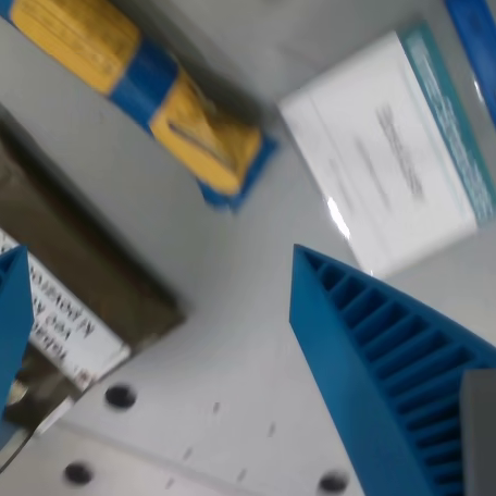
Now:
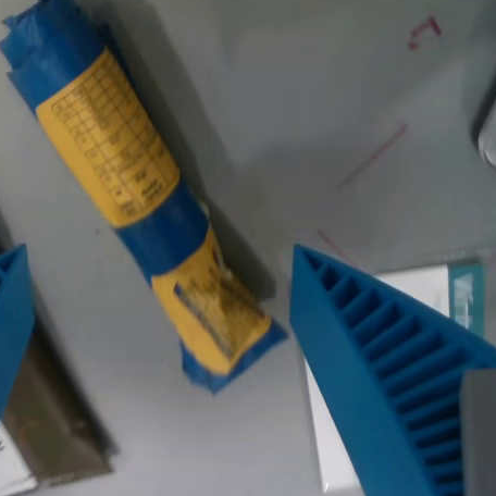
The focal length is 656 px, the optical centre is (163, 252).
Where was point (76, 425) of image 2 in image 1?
[143, 289]
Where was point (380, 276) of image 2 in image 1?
[345, 67]
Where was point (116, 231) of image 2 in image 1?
[108, 98]
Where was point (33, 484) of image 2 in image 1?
[127, 352]
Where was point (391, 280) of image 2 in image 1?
[355, 66]
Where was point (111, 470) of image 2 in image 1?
[183, 318]
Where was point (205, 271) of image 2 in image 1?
[186, 102]
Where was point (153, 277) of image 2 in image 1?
[150, 125]
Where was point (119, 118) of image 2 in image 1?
out of view
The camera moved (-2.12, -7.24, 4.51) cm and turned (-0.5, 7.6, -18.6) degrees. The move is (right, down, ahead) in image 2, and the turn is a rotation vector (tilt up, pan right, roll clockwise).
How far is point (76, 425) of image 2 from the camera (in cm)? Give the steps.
Match in image 1: (143, 289)
Lens distortion: small
With the camera's turn undone = (143, 289) rotated by (0.5, -7.6, 18.6) degrees = (47, 261)
Shift in y = 261 - 425 = -164 px
Pixels from centre = 261 - 252 = 9 px
Depth = (focal length × move down - pixels from centre × move ahead) / shift = (656 × (-7.24) - 9 × 4.51) / (-164) = (-4749.44 - 40.59) / (-164) = -4790.03 / (-164) = 29.2 cm
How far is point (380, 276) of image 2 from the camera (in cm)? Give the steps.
Match in image 1: (345, 67)
Lens distortion: small
With the camera's turn undone = (345, 67) rotated by (0.5, -7.6, 18.6) degrees = (304, 119)
Shift in y = 119 - 276 = -157 px
Pixels from centre = 119 - 252 = -133 px
Depth = (focal length × move down - pixels from centre × move ahead) / shift = (656 × (-7.24) - (-133) × 4.51) / (-157) = (-4749.44 - (-599.83)) / (-157) = -4149.61 / (-157) = 26.4 cm
